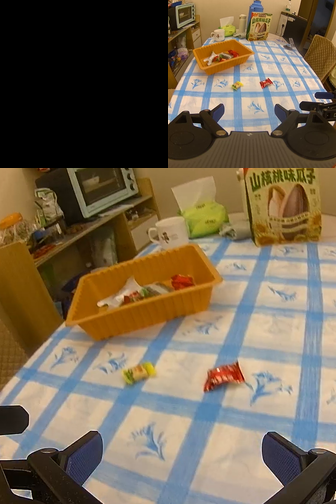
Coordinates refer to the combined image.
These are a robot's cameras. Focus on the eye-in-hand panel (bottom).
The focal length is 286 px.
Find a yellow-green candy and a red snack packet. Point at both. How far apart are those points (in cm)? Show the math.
Yellow-green candy: pixel (138, 372), depth ≈ 41.0 cm
Red snack packet: pixel (223, 376), depth ≈ 36.6 cm
Offset across the image ≈ 11.6 cm
Depth offset = 41.0 - 36.6 = 4.4 cm
Total distance = √(offset across the image² + depth offset²) = √(11.6² + 4.4²) = 12.4 cm
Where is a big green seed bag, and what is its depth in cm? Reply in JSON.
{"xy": [284, 199], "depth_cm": 57.5}
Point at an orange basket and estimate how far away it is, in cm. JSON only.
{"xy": [92, 286], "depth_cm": 60.4}
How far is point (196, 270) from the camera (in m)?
0.573
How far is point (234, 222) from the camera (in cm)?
79.0
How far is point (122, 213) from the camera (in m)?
1.237
